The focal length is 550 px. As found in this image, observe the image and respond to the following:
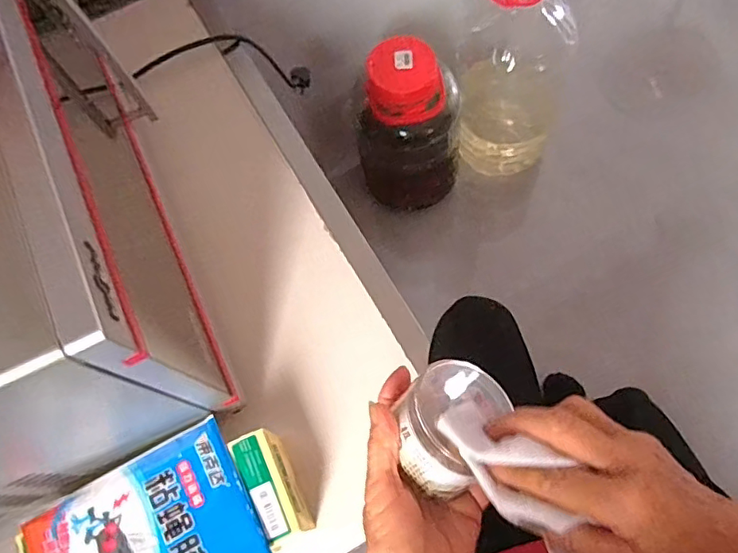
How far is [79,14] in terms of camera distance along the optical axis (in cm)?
57.4

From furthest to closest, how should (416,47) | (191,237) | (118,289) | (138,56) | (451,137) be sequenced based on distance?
(451,137) > (416,47) > (138,56) > (191,237) > (118,289)

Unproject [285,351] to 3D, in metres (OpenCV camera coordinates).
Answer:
(-0.093, 0.088, 0.629)

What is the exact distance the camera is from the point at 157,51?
2.658ft

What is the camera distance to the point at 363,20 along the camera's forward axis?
1.139 meters

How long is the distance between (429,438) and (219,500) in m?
0.274

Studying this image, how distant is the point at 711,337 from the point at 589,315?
28.3 centimetres

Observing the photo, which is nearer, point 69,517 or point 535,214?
point 69,517

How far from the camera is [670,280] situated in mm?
1234

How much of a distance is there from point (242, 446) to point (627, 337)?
3.370 ft

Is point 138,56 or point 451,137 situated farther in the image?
point 451,137

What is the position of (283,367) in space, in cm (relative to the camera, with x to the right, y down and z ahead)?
(-9.5, 10.5, 62.0)

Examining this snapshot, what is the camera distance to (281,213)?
27.55 inches

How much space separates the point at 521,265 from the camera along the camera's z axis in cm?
132.1

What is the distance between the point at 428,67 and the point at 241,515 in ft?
2.667

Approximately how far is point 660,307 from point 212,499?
1.122 metres

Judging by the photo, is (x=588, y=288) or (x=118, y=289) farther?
(x=588, y=288)

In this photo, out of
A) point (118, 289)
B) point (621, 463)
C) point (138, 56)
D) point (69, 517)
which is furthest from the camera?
point (138, 56)

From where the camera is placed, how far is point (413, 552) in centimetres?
30.2

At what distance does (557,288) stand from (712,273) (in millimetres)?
349

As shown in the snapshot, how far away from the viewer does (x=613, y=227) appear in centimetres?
126.7

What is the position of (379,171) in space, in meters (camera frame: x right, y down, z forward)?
(0.027, -0.221, 1.201)

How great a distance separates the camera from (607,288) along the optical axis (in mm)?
1266
